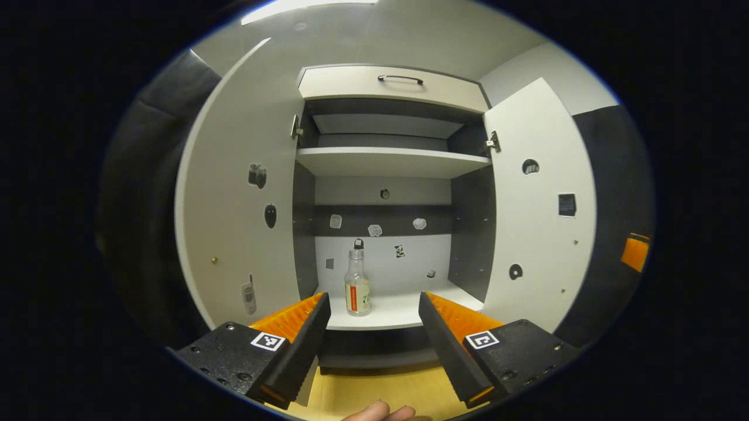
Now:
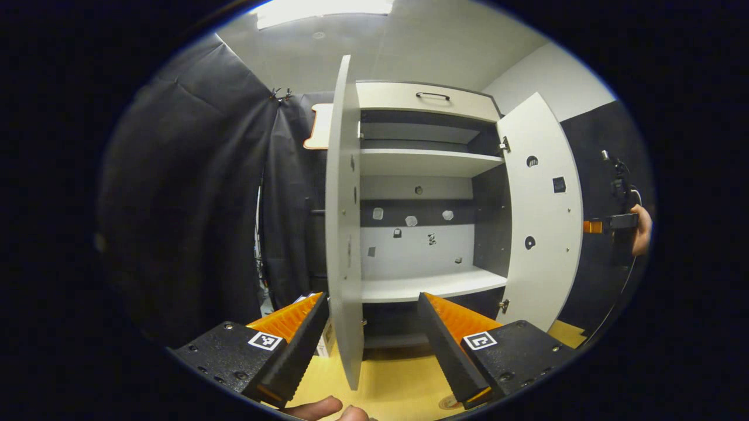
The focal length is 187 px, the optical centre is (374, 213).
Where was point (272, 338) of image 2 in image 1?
on the gripper
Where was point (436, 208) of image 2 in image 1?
[406, 215]
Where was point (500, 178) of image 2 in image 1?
[485, 183]
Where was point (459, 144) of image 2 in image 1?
[437, 139]
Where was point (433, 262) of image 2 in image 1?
[401, 276]
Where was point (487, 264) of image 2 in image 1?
[463, 282]
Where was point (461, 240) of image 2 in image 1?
[435, 252]
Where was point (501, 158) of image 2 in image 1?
[487, 158]
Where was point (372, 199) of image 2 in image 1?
[329, 204]
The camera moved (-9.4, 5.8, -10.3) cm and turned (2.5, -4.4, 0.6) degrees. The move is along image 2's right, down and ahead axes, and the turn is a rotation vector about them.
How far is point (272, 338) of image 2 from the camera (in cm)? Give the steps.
In image 1: it moves with the camera, so can't triangulate
Depth ≈ 6.2 cm
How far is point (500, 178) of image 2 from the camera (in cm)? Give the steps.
In image 1: (485, 183)
Lens distortion: too large to triangulate
Depth ≈ 51.2 cm
